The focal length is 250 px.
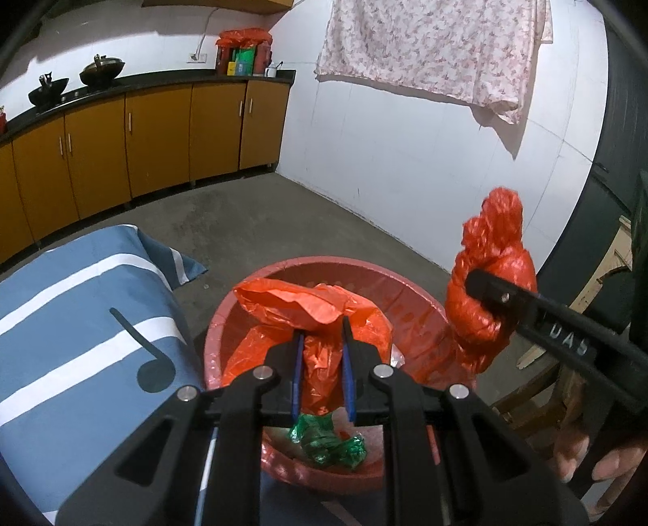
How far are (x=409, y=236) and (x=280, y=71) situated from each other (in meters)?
1.548

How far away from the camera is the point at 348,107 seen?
49.98 inches

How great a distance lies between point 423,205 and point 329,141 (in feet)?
2.398

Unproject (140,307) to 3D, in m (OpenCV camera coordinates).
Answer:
(-0.189, 0.044, 0.204)

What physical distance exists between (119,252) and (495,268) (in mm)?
404

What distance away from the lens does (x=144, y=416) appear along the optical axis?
4.94 inches

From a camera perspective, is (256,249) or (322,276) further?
(256,249)

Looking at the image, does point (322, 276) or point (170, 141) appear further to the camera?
point (170, 141)

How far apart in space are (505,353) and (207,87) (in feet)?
7.051

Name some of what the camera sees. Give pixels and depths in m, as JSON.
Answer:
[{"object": "orange bag", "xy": [312, 312], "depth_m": 0.093}, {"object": "red basket", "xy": [407, 285], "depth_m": 0.314}]

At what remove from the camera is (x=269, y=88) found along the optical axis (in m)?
1.384

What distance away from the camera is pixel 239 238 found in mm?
1160

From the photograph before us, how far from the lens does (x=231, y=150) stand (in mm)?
1504

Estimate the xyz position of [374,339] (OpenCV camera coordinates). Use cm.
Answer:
(2.7, 3.9, 12.4)

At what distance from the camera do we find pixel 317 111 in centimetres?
143.3

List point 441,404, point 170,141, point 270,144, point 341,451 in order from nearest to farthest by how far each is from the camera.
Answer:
point 441,404
point 341,451
point 170,141
point 270,144

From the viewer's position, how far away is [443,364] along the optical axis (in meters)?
0.252

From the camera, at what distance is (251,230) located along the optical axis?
1.227 meters
